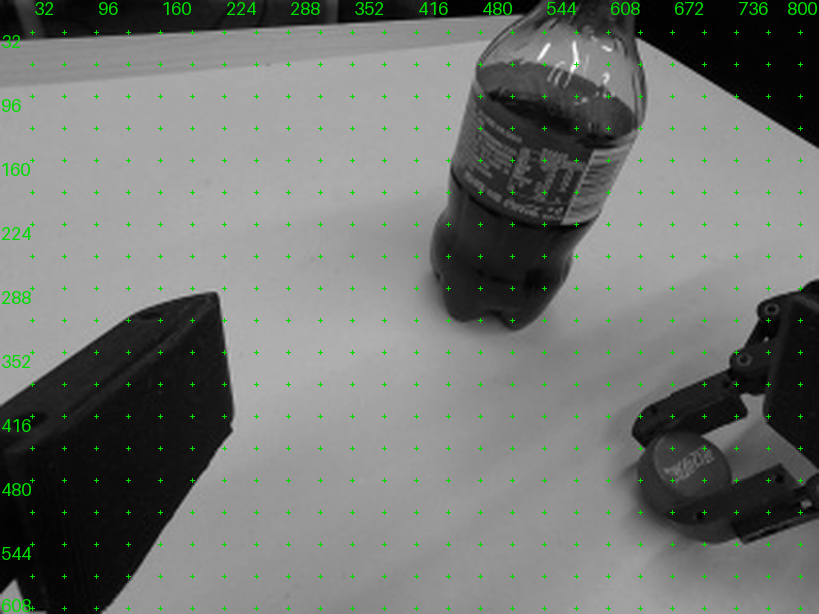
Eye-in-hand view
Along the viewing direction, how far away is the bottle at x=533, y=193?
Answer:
19.9 centimeters or so.
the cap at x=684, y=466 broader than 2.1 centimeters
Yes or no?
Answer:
yes
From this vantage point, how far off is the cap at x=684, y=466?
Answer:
About 19.6 centimeters from the camera.
